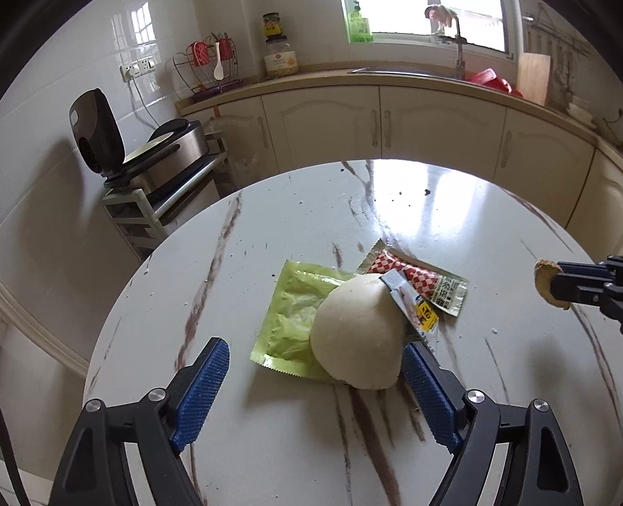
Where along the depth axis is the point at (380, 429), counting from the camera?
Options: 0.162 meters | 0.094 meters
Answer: 0.094 meters
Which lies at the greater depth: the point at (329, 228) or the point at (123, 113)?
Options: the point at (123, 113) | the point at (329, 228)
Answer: the point at (123, 113)
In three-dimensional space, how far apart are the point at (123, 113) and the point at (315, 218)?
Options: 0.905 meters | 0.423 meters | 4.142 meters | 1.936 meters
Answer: 0.905 meters
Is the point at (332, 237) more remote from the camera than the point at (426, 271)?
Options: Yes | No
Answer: Yes
